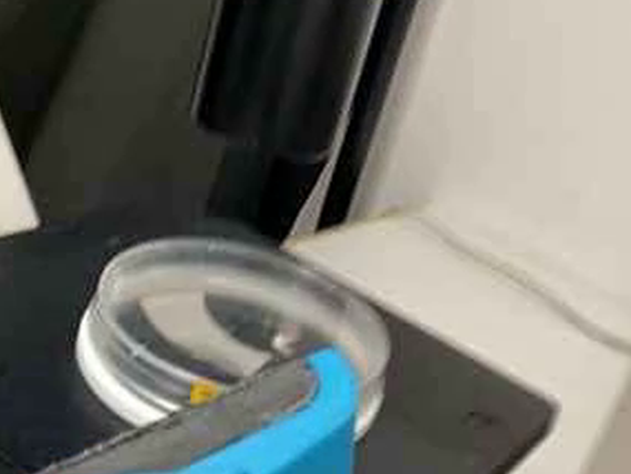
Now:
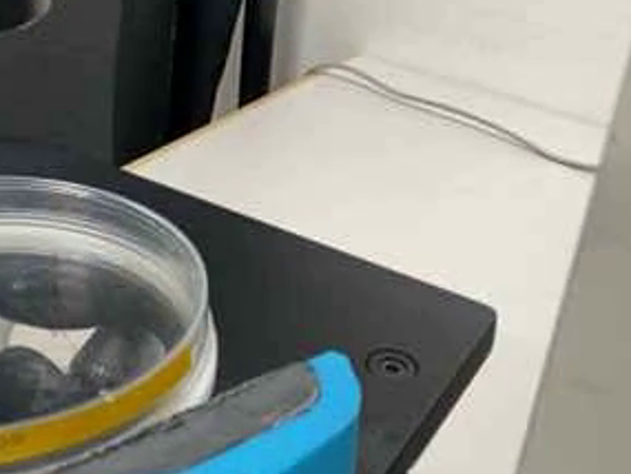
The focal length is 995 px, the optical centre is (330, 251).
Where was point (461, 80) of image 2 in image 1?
[520, 247]
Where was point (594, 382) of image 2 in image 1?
out of view
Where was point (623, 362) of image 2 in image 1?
out of view
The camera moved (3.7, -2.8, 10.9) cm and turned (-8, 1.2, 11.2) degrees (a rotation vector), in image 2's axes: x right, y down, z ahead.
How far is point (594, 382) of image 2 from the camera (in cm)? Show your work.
Same point in image 1: out of view, so can't triangulate
Depth by eye ≈ 13.1 cm
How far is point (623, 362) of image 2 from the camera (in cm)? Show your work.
Same point in image 1: out of view, so can't triangulate
Depth by eye ≈ 12.7 cm
